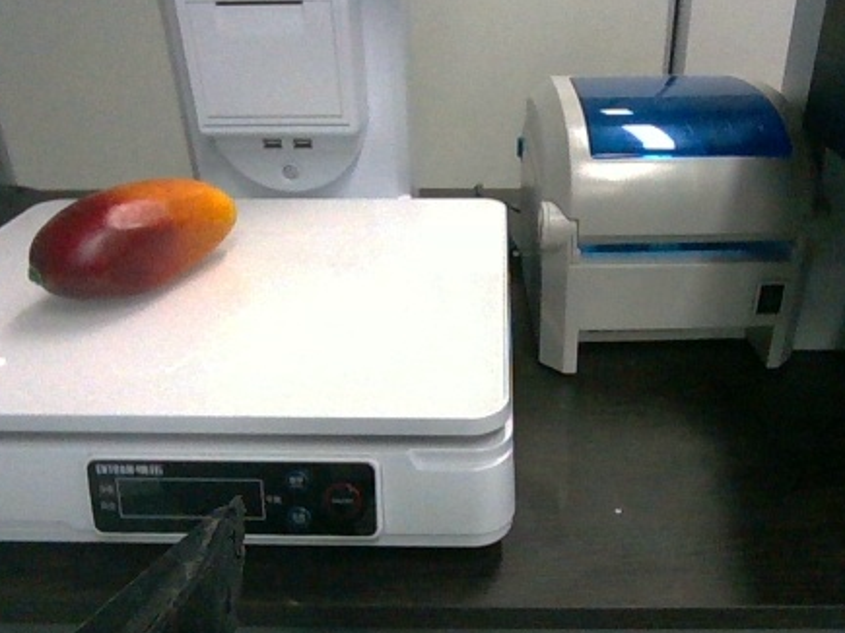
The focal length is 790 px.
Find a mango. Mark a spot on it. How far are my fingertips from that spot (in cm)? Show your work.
Where the fingertips would meet: at (549, 525), depth ≈ 10.1 cm
Mango: at (131, 235), depth ≈ 41.4 cm
Forward = object depth − fingertip depth = 41.4 − 10.1 = 31.3 cm
Right of the fingertips ≈ -19.2 cm
Down from the fingertips ≈ -8.2 cm
Distance = √(forward² + right² + down²) = √(31.3² + (-19.2)² + (-8.2)²) = 37.6 cm
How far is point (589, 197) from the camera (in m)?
0.476
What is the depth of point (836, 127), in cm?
46.5
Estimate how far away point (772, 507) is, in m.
0.426
